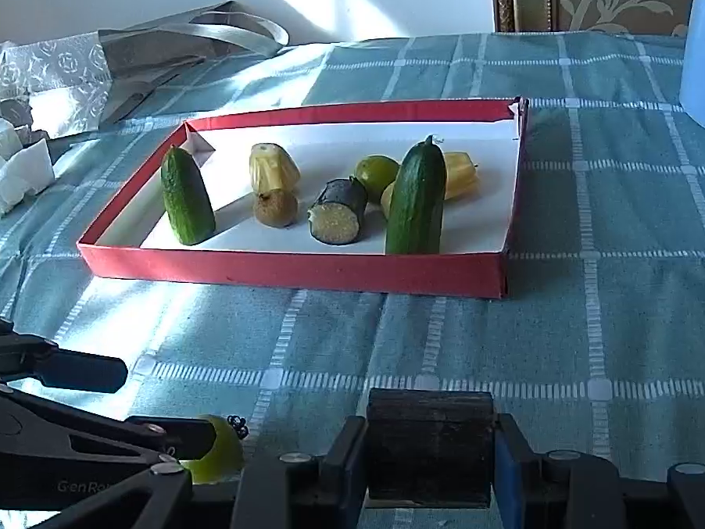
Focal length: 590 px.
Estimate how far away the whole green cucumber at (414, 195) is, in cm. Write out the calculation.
Real span ~ 3.2 cm
Edges: (391, 193), (444, 198)
Span in pixels = sqrt((444 - 391)**2 + (198 - 193)**2) = 53 px
Depth = focal length * real span / span in pixels = 590 * 3.2 / 53 = 35.6 cm
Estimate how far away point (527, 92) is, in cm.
52.8
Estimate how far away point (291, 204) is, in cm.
40.5
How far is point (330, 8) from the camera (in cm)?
81.7
